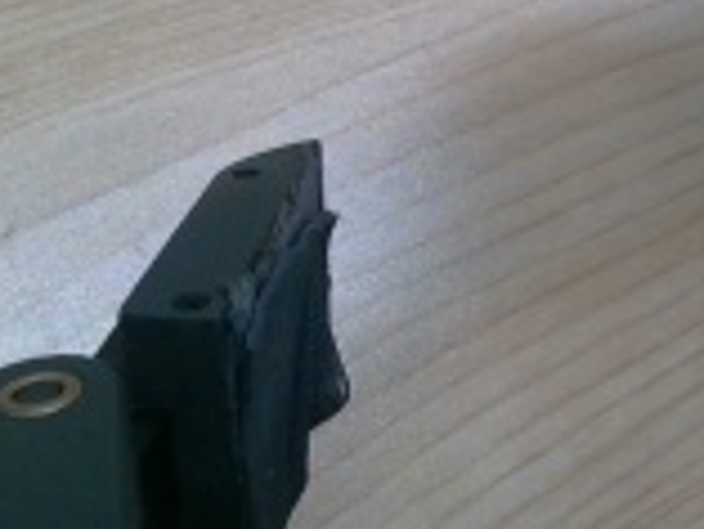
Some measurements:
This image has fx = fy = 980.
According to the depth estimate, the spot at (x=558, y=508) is 14.5 cm from the camera.
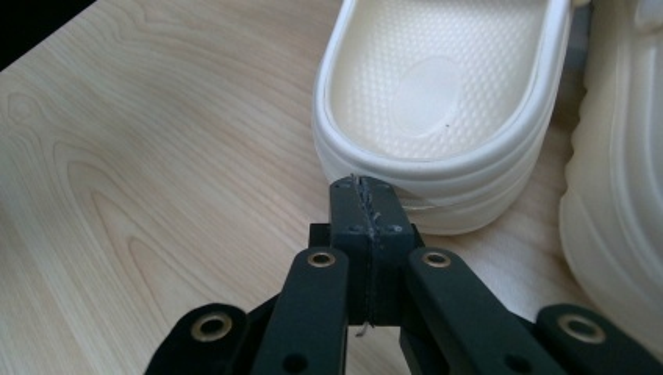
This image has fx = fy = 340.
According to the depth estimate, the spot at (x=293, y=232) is 16.1 cm from the camera.
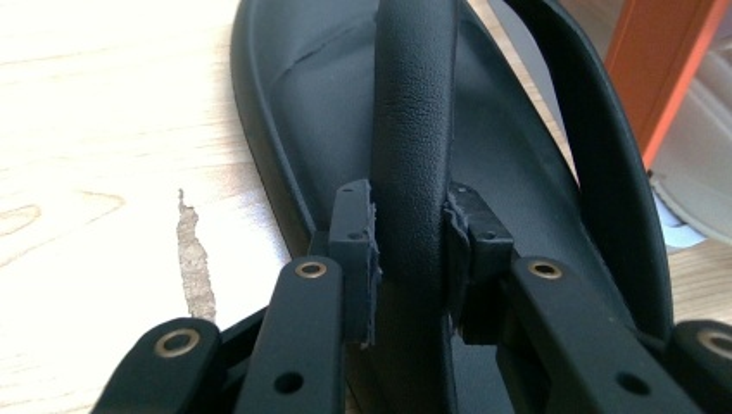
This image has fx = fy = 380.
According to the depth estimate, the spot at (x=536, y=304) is 6.3 cm from the camera.
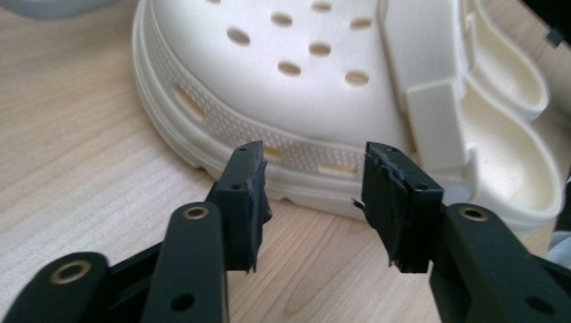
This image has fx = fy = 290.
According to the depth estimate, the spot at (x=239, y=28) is 10.8 cm from the camera.
